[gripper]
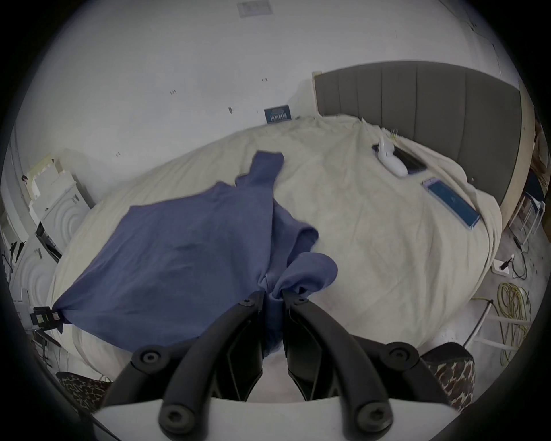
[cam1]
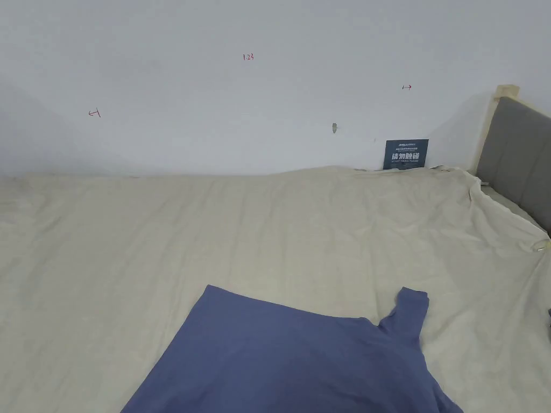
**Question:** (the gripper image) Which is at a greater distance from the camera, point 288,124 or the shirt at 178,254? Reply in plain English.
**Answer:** That's point 288,124.

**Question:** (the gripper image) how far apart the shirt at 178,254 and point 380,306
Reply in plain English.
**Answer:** About 299 mm, straight-line.

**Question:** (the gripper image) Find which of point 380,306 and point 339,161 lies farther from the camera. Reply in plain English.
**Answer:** Farther: point 339,161

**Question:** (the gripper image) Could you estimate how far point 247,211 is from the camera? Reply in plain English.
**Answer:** Its depth is about 261 mm.

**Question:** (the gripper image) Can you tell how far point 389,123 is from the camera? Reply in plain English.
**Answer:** Somewhere near 407 mm.

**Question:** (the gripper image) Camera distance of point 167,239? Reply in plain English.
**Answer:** Point 167,239 sits about 273 mm away.

